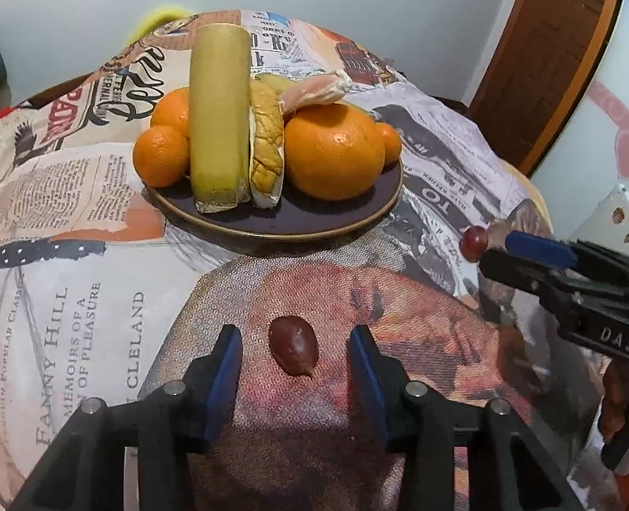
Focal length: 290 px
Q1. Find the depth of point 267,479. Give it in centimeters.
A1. 8.7 cm

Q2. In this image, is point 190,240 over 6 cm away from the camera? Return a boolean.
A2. true

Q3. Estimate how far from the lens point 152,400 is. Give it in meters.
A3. 0.065 m

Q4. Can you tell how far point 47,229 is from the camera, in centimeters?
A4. 12.6 cm

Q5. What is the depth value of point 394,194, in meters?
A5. 0.190 m

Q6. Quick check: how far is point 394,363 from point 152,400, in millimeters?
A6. 75 mm

